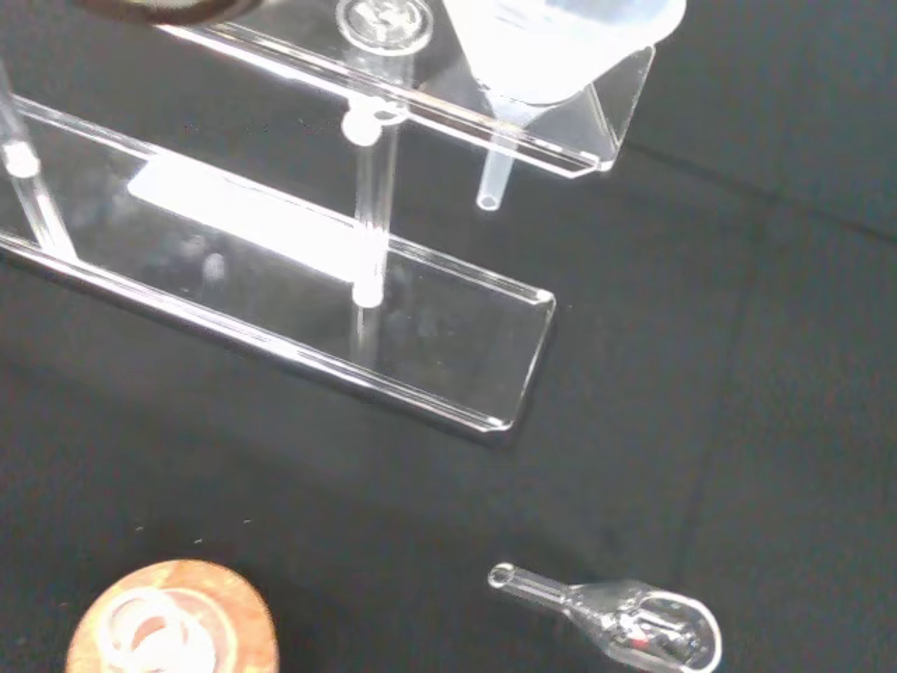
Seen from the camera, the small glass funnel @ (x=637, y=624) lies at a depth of 40 cm.
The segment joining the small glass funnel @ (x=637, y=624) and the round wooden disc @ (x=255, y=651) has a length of 17 cm.
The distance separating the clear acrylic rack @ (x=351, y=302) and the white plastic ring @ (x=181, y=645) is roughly 21 cm.
